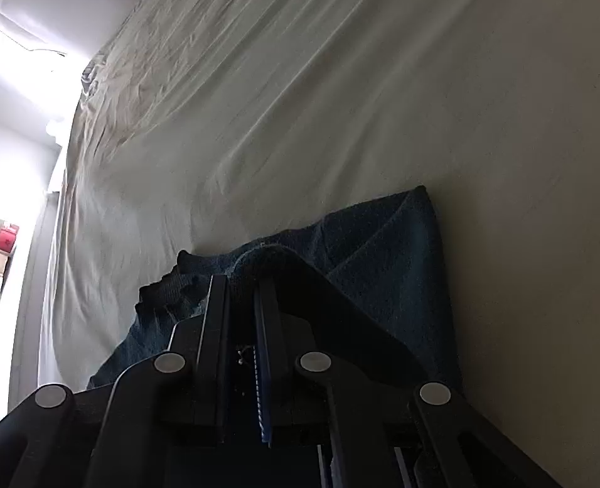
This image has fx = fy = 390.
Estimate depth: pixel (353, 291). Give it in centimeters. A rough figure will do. Maybe 26 centimeters.
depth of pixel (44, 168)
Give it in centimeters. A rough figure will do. Approximately 185 centimeters.
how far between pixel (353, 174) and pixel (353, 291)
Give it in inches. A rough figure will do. About 4 inches apart.
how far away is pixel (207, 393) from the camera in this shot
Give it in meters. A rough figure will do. It's about 0.08 meters away.
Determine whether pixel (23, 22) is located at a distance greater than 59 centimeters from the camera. yes
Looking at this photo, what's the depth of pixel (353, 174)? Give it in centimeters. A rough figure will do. About 29 centimeters.
